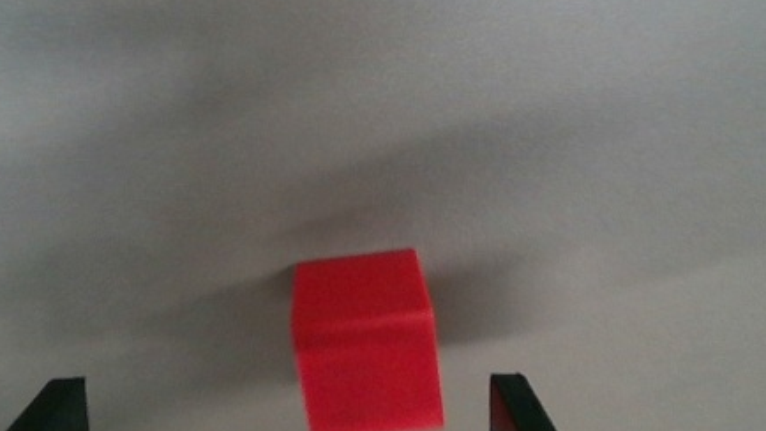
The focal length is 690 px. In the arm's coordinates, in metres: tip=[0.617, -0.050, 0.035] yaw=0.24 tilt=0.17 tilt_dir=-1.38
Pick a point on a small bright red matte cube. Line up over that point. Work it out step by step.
Small bright red matte cube: pixel (367, 341)
Spot straight below the gripper: (290, 376)
Offset right in the picture: about 0.020 m
Offset up in the picture: about 0.009 m
Picture right, in the arm's axes = (cos(yaw), sin(yaw)) = (cos(0.24), sin(0.24)) = (0.971, 0.238)
Picture up, in the arm's axes = (-sin(yaw), cos(yaw)) = (-0.238, 0.971)
Move = offset right * picture right + offset up * picture up = 0.020 * (0.971, 0.238) + 0.009 * (-0.238, 0.971) = (0.017, 0.013) m
Target = tip + move = (0.617, -0.050) + (0.017, 0.013) = (0.634, -0.037) m
Length of the move = sqrt(0.017^2 + 0.013^2) = 0.021 m
Lined up before moving (within 0.02 m)? 0.021 >= 0.02, so no
